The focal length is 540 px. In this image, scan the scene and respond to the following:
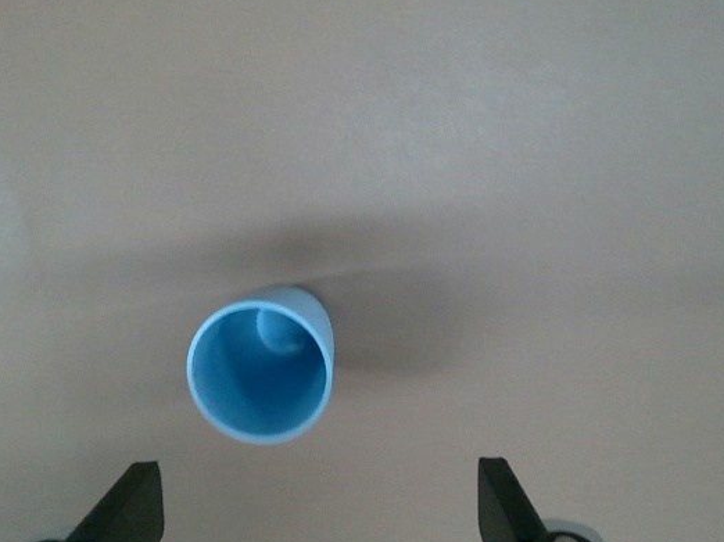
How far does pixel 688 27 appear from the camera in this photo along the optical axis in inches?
13.59

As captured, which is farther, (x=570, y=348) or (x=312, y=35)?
(x=570, y=348)

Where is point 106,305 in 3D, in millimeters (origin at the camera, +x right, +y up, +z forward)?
(-189, -26, 392)

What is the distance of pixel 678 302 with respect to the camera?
1.235ft

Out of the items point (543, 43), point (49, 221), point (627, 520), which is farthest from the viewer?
point (627, 520)

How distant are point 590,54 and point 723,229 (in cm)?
15.0

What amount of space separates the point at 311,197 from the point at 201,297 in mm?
109

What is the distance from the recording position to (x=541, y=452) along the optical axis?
0.400 metres

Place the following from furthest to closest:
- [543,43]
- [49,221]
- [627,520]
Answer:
[627,520]
[49,221]
[543,43]

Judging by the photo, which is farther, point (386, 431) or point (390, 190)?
point (386, 431)

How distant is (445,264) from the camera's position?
378 mm

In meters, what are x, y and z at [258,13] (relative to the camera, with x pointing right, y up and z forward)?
(-0.068, 0.170, 0.353)

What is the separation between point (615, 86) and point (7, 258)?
0.443m

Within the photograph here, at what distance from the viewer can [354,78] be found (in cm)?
35.8

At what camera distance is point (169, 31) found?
0.356 m

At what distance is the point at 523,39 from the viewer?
350 millimetres

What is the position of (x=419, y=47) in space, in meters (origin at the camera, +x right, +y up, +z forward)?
(0.038, 0.147, 0.353)

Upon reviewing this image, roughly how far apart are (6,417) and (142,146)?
0.241 m

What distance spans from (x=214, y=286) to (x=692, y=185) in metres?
0.338

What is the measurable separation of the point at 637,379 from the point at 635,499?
0.318ft

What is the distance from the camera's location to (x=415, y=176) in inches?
14.49

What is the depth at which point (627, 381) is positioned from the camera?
0.388 m
